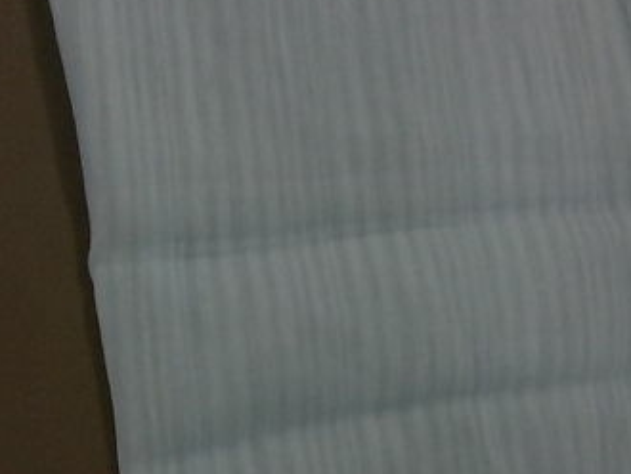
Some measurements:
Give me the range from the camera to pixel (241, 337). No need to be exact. About 19 centimeters from the camera.
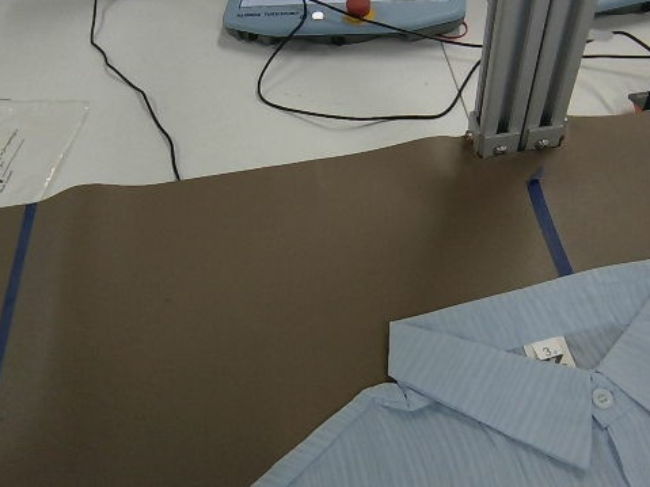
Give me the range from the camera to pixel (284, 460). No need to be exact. About 37 centimeters from the camera.
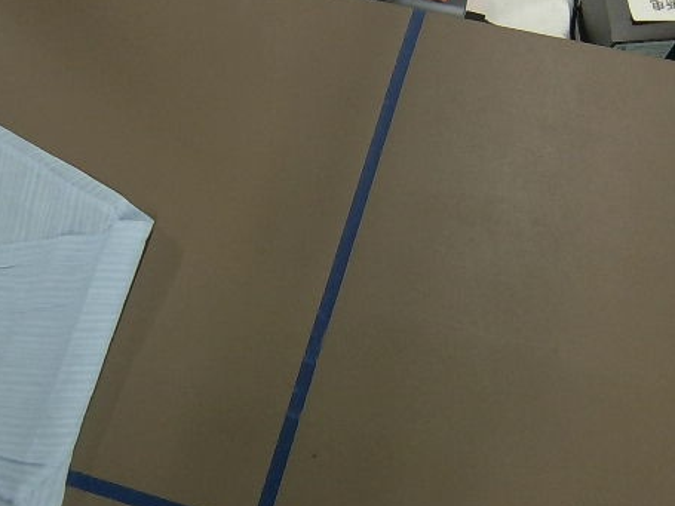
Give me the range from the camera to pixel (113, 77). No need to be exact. About 54 centimeters from the camera.
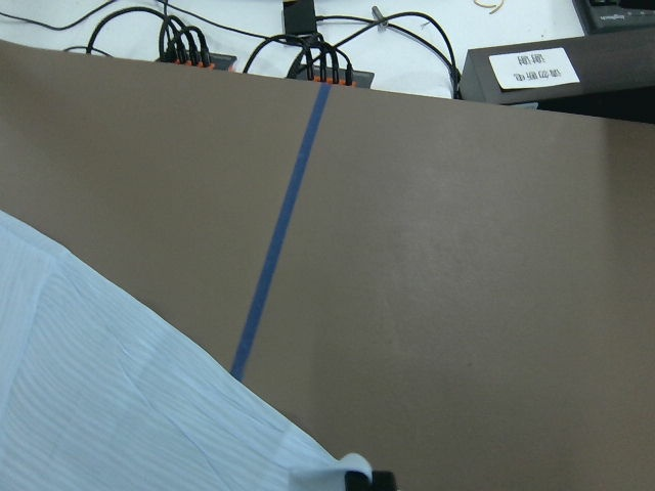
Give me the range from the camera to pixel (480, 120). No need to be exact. About 42 centimeters from the camera.
